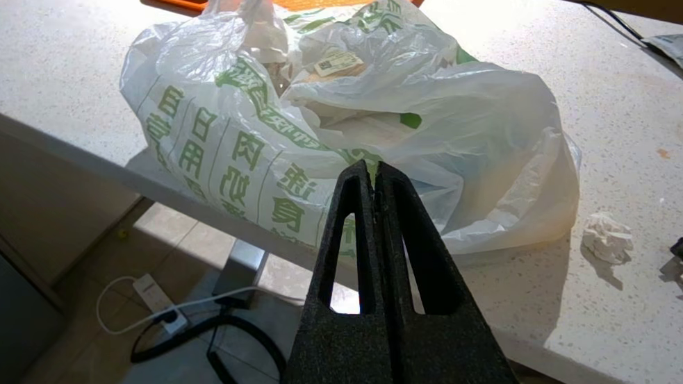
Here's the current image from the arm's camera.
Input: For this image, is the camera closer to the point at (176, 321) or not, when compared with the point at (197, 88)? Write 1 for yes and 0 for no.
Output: 0
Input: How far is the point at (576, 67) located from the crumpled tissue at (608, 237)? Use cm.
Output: 28.9 centimetres
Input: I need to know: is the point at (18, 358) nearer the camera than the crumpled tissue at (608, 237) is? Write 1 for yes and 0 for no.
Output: 0
